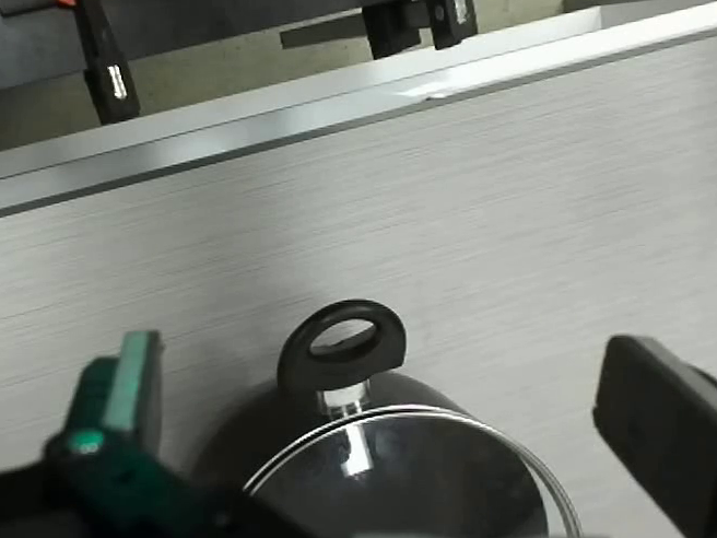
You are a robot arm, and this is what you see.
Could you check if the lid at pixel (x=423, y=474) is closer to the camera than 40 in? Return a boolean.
True
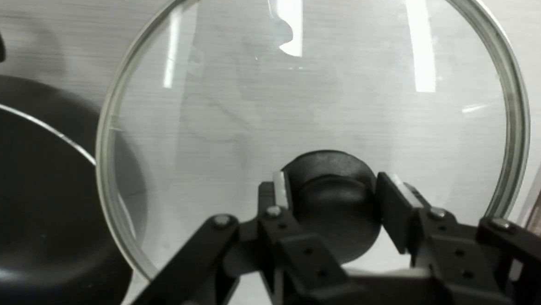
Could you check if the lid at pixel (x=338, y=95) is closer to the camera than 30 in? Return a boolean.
True
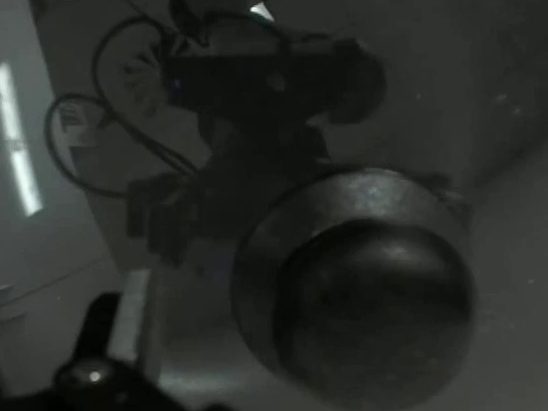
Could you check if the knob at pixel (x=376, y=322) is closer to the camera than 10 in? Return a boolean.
True
